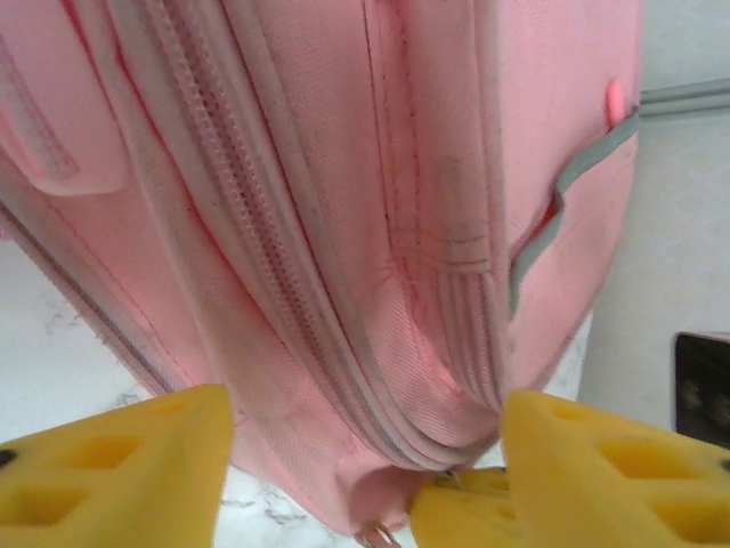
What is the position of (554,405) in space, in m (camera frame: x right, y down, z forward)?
(0.036, 0.025, 0.082)

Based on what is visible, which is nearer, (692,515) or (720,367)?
(692,515)

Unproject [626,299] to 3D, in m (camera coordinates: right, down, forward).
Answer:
(0.362, 0.036, 0.603)

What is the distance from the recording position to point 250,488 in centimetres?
20.0

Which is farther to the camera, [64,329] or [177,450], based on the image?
[64,329]

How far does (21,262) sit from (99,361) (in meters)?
0.040

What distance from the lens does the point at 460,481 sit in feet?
0.493

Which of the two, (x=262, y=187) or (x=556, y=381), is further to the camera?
(x=556, y=381)

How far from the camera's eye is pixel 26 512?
5.9 centimetres

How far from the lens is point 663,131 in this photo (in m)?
0.630

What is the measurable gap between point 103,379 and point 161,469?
0.338ft

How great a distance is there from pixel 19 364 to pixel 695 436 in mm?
221

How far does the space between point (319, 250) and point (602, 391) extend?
2.037 feet

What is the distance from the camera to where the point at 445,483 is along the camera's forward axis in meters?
0.149

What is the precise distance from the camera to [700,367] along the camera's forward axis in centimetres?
15.0

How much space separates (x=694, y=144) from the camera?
0.603 metres

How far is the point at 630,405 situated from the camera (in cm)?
56.8

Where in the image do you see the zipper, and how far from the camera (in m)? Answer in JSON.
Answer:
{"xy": [245, 240], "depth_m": 0.087}
